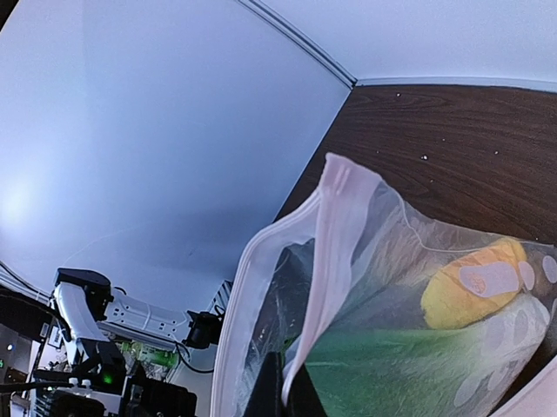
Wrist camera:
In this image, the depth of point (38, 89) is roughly 0.517 metres.
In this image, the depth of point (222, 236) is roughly 0.824 metres.
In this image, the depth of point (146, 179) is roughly 0.699 metres.
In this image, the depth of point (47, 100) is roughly 0.537 metres.
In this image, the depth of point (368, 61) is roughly 0.666 metres.
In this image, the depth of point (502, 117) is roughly 0.374 metres.
